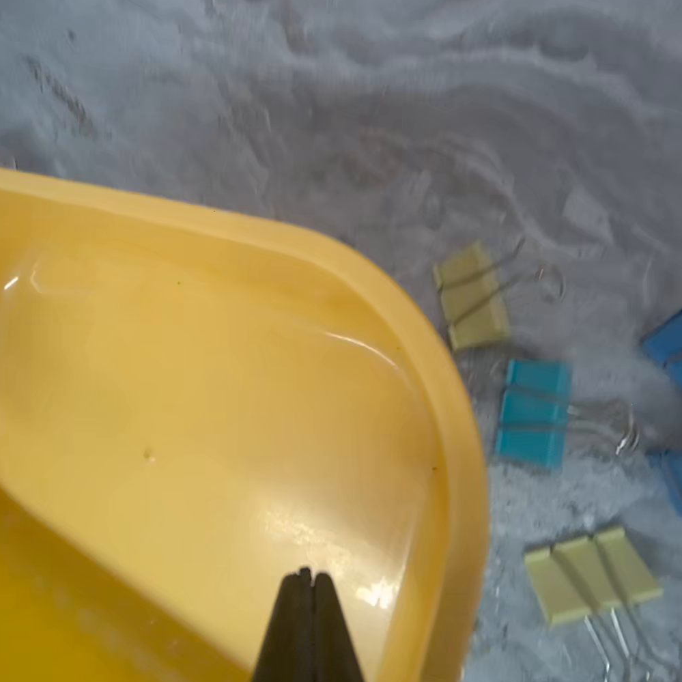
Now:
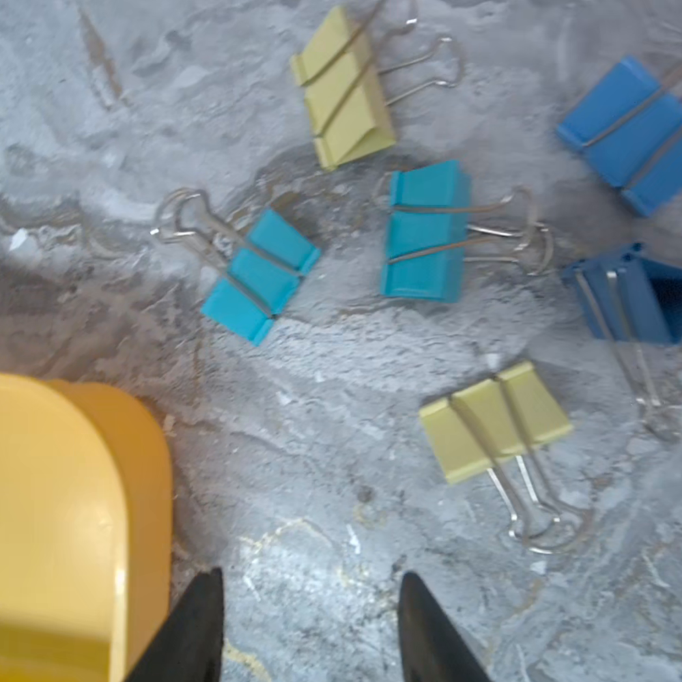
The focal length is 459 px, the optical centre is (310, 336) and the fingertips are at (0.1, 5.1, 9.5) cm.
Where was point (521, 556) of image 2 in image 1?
out of view
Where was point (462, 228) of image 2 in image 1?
[565, 412]
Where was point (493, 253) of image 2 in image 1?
[589, 431]
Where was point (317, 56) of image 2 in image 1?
[455, 271]
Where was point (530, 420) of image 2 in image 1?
[623, 579]
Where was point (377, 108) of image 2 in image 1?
[501, 319]
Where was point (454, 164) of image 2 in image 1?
[562, 366]
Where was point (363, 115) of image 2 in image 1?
[490, 322]
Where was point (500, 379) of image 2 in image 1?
[595, 539]
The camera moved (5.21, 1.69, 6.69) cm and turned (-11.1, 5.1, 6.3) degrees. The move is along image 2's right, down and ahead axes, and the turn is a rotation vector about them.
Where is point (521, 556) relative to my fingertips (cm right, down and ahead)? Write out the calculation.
Same point in image 1: out of view, so can't triangulate
Depth by eye ~ 20.1 cm
Right of the camera ~ 9.3 cm
Down from the camera ~ 9.0 cm
From the fingertips = (right, down, depth) - fingertips = (9.3, 9.0, 20.1) - (0.1, 5.1, 9.5) = (9.2, 3.9, 10.6) cm
Between the fingers? no
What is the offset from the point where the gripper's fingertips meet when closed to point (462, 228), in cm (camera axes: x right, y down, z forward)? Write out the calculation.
Same point in image 1: (565, 412)
Lens distortion: small, but non-square pixels can throw off triangulation
Depth by eye ~ 19.3 cm
Right of the camera ~ 6.4 cm
Down from the camera ~ -4.2 cm
From the fingertips = (right, down, depth) - fingertips = (6.4, -4.2, 19.3) - (0.1, 5.1, 9.5) = (6.3, -9.3, 9.8) cm
Between the fingers? no
